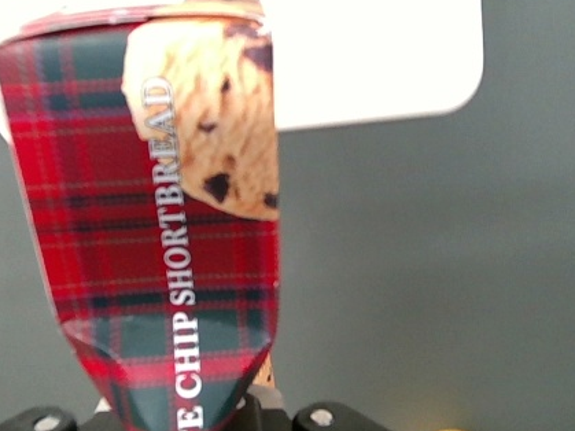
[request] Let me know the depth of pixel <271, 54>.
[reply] 73 millimetres
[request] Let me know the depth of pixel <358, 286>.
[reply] 442 millimetres
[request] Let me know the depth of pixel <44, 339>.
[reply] 434 millimetres
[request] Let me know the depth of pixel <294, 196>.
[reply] 420 millimetres
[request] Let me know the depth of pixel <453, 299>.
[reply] 451 millimetres
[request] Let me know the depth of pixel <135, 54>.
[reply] 71 millimetres
